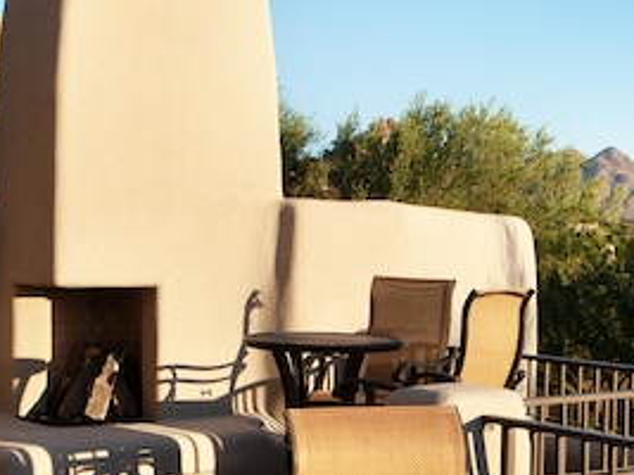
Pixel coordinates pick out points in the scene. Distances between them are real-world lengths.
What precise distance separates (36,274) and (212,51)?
1.98 metres

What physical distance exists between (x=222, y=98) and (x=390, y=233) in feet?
5.68

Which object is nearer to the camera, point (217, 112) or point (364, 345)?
point (364, 345)

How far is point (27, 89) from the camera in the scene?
820 centimetres

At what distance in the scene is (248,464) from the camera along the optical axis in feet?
24.5

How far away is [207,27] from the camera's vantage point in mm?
8399

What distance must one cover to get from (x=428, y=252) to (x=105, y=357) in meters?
2.92

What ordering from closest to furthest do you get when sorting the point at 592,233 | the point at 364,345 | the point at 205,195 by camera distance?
the point at 364,345 → the point at 205,195 → the point at 592,233

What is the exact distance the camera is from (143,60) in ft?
26.7

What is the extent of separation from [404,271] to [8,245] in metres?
3.03

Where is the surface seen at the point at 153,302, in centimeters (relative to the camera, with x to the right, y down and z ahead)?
(-111, 44, 814)

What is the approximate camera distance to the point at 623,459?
812 cm

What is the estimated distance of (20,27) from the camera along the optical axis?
8450mm

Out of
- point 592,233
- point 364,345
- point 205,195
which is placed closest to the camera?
point 364,345

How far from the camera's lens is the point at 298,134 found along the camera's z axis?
990 inches

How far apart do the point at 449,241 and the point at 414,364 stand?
2717 mm

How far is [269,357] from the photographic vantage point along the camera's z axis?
872 cm

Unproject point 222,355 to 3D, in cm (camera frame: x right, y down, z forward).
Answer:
(-67, 83, 841)

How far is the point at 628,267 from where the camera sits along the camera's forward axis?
761 inches

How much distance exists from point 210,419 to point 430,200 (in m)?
17.0

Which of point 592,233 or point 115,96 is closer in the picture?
point 115,96

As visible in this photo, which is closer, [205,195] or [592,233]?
[205,195]

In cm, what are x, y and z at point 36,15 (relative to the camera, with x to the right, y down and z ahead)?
(-191, -152, 821)
